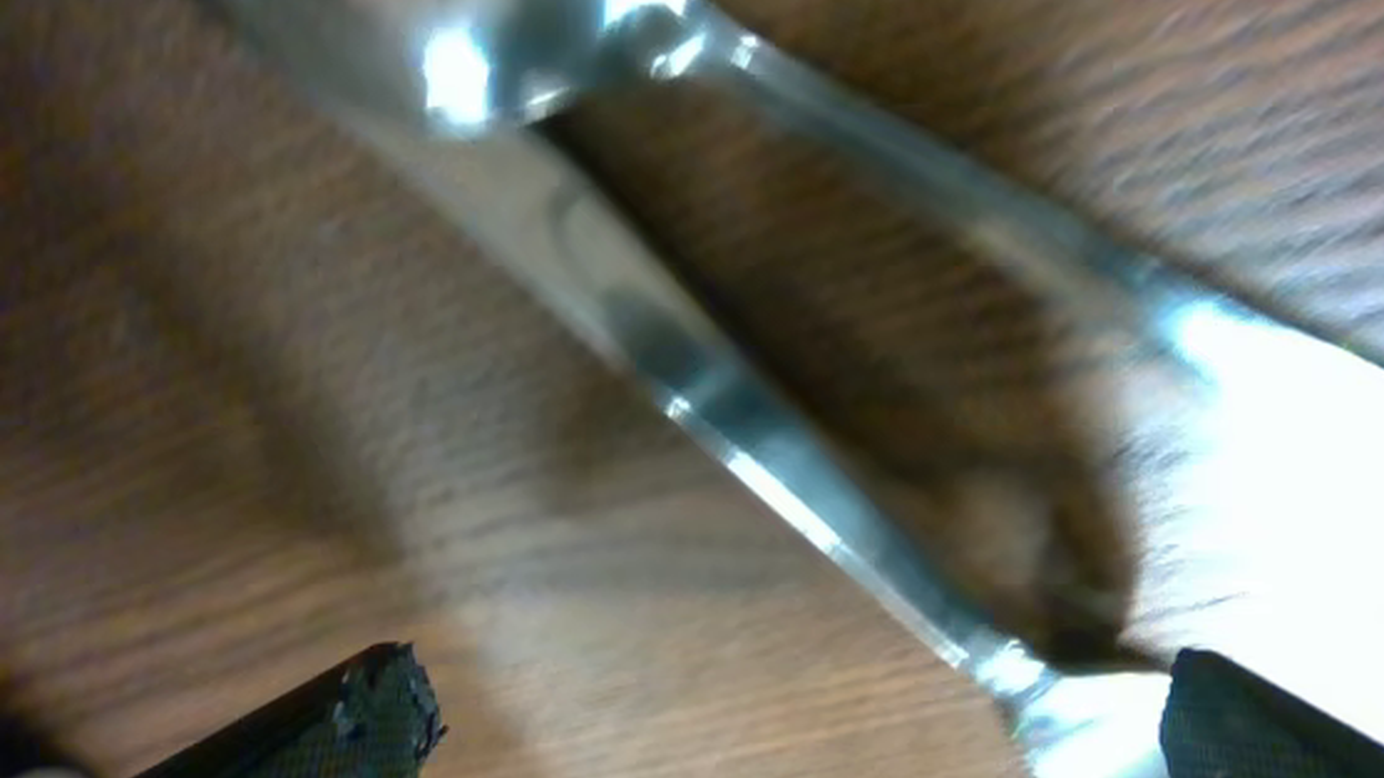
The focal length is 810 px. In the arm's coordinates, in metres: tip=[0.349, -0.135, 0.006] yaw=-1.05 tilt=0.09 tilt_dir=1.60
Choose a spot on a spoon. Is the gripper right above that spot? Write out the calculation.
Spoon: pixel (460, 38)
Going straight down, the gripper lands at: (795, 611)
Offset right in the picture ≈ -0.035 m
Offset up in the picture ≈ 0.071 m
Picture right, in the arm's axes = (cos(yaw), sin(yaw)) = (cos(-1.05), sin(-1.05)) = (0.498, -0.867)
Picture up, in the arm's axes = (-sin(yaw), cos(yaw)) = (0.867, 0.498)
Move = offset right × picture right + offset up × picture up = -0.035 × (0.498, -0.867) + 0.071 × (0.867, 0.498) = (0.044, 0.066) m
Goal = tip + move = (0.349, -0.135) + (0.044, 0.066) = (0.393, -0.069) m
Length of the move = √(0.044² + 0.066²) = 0.079 m
Lined up (within 0.02 m)? 0.079 ≥ 0.02, so no
